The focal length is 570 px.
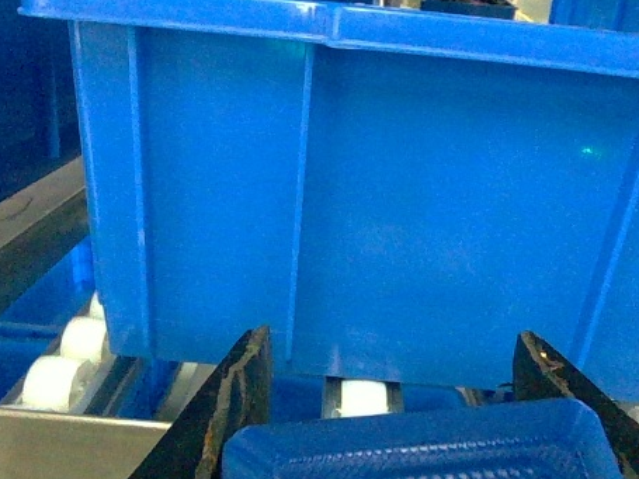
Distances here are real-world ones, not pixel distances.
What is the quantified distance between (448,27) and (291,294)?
0.128 meters

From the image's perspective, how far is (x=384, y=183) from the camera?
23.1 cm

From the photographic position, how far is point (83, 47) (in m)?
0.221

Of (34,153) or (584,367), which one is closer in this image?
(584,367)

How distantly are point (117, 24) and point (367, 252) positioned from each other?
0.437 feet

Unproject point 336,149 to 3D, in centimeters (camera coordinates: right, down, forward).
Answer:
(0.7, -3.6, 22.6)

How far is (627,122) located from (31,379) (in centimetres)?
28.9

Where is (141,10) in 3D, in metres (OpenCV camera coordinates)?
(-0.064, -0.083, 0.207)

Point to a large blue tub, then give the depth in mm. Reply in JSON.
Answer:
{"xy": [416, 190], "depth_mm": 232}

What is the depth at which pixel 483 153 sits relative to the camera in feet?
0.733

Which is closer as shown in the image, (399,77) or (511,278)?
(399,77)

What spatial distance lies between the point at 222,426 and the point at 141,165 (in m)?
0.177

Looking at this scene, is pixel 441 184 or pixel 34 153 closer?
pixel 441 184

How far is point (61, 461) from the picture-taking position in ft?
0.738

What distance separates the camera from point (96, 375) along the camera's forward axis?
29.7 centimetres

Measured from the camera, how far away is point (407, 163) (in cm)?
22.7

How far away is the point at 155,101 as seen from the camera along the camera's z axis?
0.734 ft

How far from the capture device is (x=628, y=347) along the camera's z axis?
263 millimetres
